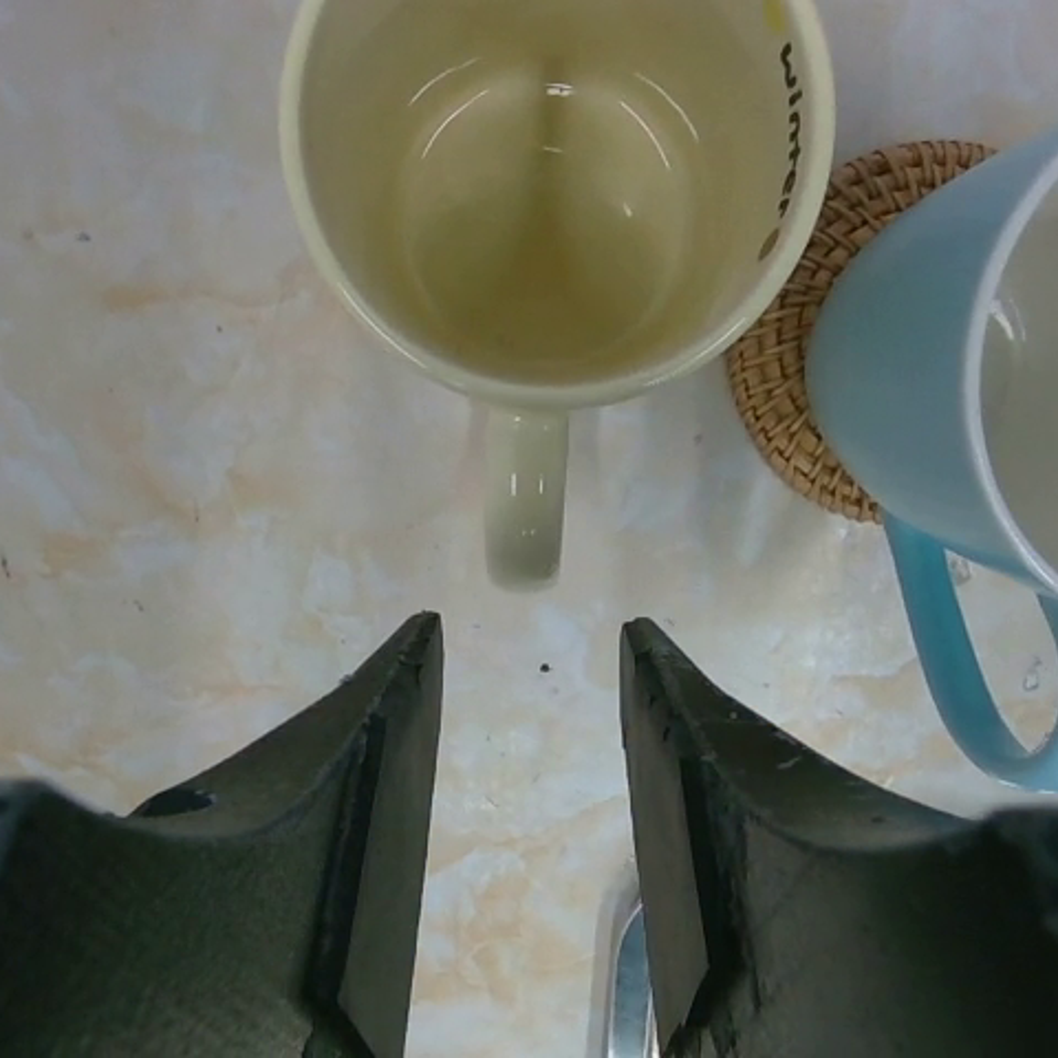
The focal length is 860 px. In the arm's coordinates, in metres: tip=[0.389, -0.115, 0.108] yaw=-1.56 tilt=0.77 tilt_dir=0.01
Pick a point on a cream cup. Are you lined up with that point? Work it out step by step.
Cream cup: at (556, 188)
Where the gripper would land, going straight down: (536, 573)
Gap right in the picture ≈ 0.005 m
Gap up in the picture ≈ 0.098 m
Picture right, in the arm's axes = (cos(yaw), sin(yaw)) = (cos(-1.56), sin(-1.56)) = (0.011, -1.000)
Picture up, in the arm's axes = (-sin(yaw), cos(yaw)) = (1.000, 0.011)
Move = gap right × picture right + gap up × picture up = 0.005 × (0.011, -1.000) + 0.098 × (1.000, 0.011) = (0.098, -0.004) m
New position = tip + move = (0.389, -0.115) + (0.098, -0.004) = (0.487, -0.119) m
Distance to move = √(0.098² + (-0.004)²) = 0.098 m
Lined up (within 0.02 m)? 0.098 ≥ 0.02, so no
